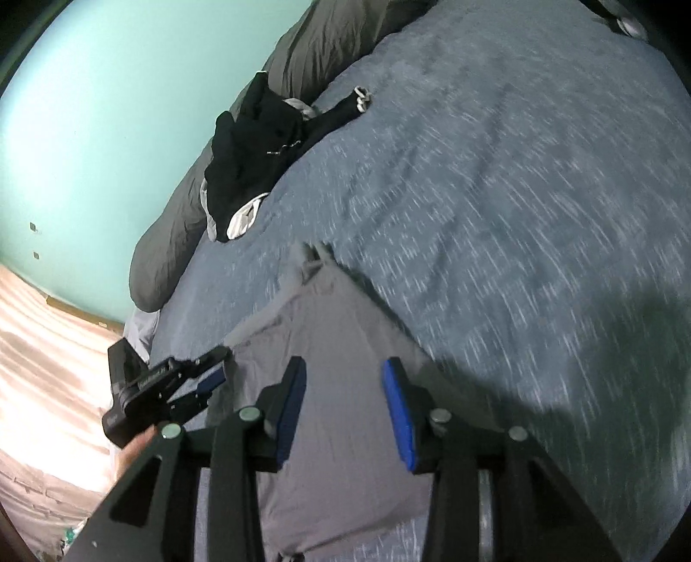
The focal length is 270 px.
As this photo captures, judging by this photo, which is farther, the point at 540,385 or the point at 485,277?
the point at 485,277

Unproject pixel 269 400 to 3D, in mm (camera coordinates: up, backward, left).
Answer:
(-37, -90, 28)

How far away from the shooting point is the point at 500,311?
0.400ft

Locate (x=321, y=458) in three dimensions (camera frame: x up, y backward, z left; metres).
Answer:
(-0.114, -0.167, 0.016)

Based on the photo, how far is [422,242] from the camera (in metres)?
0.17

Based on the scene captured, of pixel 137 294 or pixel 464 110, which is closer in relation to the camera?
pixel 464 110

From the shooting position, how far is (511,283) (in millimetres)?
121

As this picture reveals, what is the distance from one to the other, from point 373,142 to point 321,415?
289 mm

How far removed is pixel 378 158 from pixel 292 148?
302mm

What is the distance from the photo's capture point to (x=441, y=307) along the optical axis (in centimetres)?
15.0

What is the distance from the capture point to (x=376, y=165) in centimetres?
24.6

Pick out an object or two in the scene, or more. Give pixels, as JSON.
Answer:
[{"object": "teal wall", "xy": [108, 108]}]

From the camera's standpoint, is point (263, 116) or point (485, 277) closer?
point (485, 277)

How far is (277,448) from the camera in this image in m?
0.07

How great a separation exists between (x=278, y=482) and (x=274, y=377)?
0.10 meters

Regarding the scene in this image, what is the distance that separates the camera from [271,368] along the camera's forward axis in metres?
0.24

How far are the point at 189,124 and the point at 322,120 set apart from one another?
29.06 inches

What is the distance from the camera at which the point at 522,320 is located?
4.37 inches
